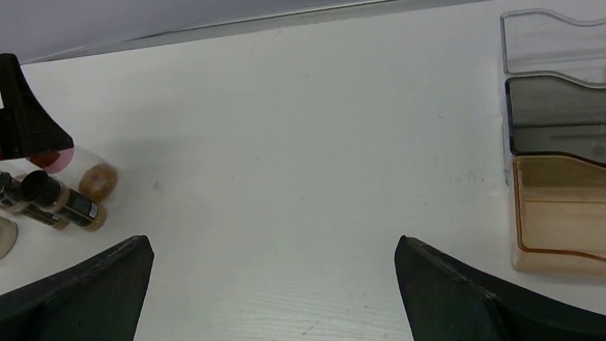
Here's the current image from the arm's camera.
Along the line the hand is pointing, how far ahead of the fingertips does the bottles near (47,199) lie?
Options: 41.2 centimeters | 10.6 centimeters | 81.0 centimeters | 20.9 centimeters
20.9 centimeters
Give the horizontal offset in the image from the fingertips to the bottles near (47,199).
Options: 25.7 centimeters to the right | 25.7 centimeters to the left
25.7 centimeters to the left
